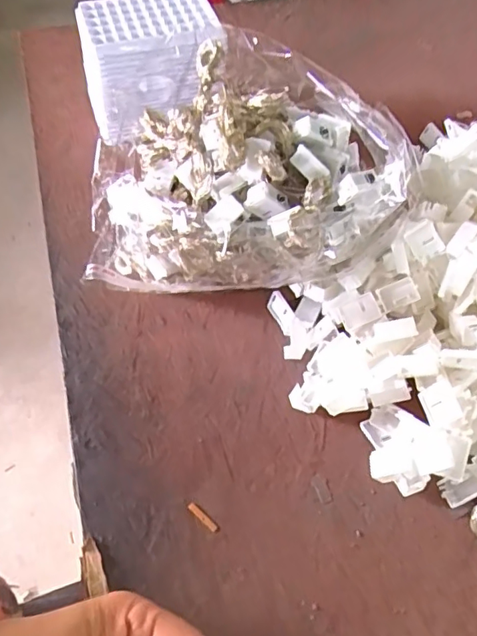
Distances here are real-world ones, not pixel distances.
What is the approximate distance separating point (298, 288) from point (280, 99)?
0.438 ft

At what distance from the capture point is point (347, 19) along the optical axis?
737mm

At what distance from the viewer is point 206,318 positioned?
0.418 metres

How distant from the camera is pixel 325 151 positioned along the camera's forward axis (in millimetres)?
374

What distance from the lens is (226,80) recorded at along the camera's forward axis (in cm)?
38.9

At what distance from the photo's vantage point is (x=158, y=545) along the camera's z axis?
1.050ft

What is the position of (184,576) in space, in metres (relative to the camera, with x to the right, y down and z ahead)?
(-0.032, 0.153, 0.311)

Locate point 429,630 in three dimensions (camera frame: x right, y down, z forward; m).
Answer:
(0.107, 0.175, 0.298)

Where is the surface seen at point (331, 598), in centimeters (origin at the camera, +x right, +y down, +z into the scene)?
(5.4, 16.2, 30.7)

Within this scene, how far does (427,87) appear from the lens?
25.69 inches

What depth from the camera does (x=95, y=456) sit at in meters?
0.352

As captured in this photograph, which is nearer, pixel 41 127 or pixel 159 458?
pixel 159 458

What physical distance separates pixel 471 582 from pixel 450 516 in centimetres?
3.8

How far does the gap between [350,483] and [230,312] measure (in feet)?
0.522

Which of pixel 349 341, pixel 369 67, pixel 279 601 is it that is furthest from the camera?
pixel 369 67

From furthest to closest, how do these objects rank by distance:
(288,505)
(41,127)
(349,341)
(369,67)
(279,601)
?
(369,67) > (41,127) > (349,341) > (288,505) > (279,601)

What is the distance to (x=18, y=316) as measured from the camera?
4.287 feet

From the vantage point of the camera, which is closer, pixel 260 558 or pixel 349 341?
pixel 260 558

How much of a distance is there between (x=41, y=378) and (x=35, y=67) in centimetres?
73.5

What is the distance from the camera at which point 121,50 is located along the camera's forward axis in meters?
0.475

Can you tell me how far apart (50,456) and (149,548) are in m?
0.863

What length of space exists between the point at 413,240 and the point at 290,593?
0.782ft

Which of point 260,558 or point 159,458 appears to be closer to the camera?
point 260,558
